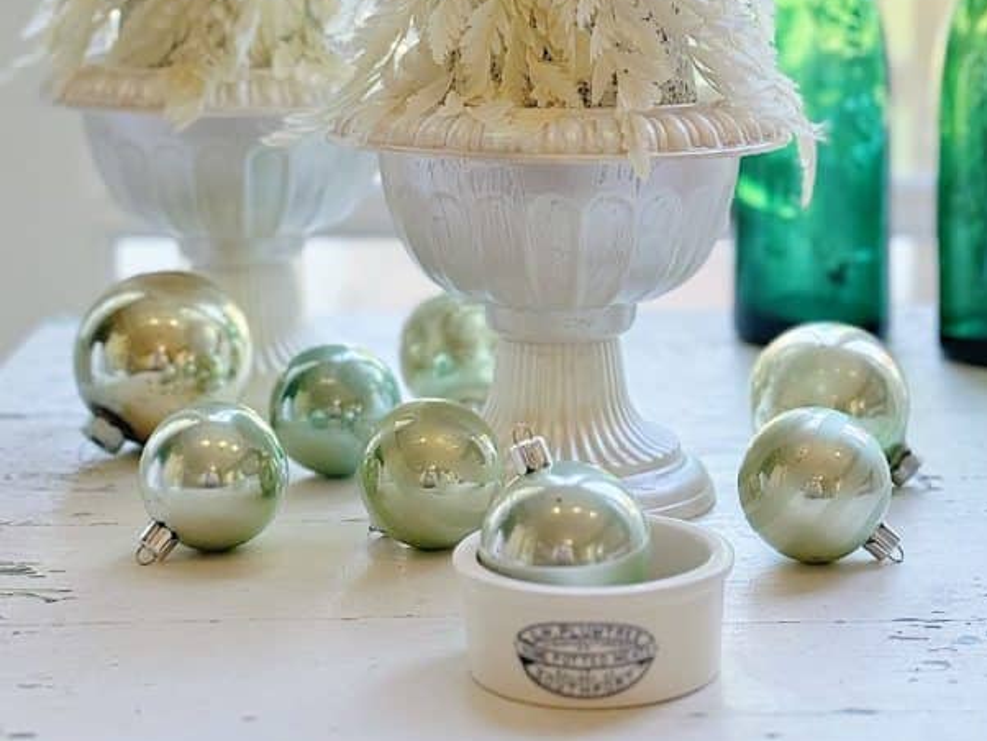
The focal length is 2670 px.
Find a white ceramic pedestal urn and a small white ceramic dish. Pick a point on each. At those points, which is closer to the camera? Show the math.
White ceramic pedestal urn: at (571, 264), depth: about 91.8 cm
Small white ceramic dish: at (602, 625), depth: about 78.5 cm
Comparison: 78.5 < 91.8
Closer to the camera: small white ceramic dish
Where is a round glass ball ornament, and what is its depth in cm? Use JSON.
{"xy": [156, 353], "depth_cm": 99.3}
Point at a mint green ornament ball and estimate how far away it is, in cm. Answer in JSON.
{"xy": [836, 384], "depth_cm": 96.6}
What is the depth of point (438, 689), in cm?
80.4
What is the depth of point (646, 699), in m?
0.79
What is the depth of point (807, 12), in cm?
118.4
